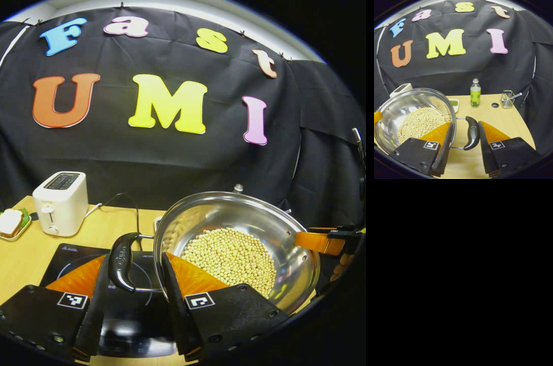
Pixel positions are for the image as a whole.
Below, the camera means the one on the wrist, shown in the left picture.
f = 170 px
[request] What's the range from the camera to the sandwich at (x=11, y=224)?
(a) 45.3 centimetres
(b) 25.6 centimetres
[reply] b
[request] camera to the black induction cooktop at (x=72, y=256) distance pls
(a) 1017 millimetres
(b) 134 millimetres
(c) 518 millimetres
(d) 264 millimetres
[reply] d
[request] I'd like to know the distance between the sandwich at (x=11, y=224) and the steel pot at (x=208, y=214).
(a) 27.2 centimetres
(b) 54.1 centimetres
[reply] b
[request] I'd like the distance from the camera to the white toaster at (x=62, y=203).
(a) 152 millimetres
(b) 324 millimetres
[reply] b
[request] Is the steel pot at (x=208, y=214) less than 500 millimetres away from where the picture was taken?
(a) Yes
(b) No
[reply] a
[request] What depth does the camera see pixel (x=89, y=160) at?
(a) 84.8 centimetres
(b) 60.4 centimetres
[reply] b
